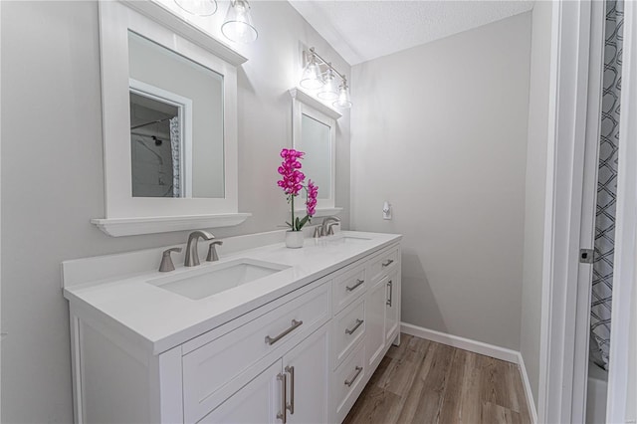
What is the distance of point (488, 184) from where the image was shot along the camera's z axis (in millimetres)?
1873

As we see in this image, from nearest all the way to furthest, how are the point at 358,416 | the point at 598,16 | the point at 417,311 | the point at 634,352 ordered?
the point at 634,352 → the point at 598,16 → the point at 358,416 → the point at 417,311

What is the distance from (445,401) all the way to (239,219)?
1534 millimetres

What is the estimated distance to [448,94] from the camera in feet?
6.54

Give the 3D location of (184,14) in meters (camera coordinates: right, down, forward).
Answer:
(-0.55, -0.81, 1.06)

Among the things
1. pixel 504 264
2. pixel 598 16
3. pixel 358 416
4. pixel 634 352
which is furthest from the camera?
pixel 504 264

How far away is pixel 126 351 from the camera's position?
0.60 metres

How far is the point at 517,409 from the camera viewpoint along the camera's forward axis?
55.9 inches

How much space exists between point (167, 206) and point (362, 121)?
1.88 meters

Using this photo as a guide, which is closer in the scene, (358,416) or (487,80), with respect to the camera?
(358,416)

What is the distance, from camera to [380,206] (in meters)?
2.31

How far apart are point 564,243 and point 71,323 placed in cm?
175

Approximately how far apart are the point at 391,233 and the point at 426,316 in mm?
727

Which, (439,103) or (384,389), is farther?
(439,103)

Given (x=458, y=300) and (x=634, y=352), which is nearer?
(x=634, y=352)

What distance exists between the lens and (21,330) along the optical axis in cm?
72

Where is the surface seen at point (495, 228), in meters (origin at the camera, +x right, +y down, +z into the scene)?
(1.27, 0.12, 1.86)

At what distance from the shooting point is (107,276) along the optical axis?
0.86 meters

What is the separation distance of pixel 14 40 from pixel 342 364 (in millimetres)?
1592

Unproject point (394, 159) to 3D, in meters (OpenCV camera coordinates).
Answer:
(0.66, -0.45, 2.23)

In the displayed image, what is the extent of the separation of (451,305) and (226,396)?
1900 millimetres

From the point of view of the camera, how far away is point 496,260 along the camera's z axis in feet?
6.11

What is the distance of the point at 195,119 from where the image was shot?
3.70 ft
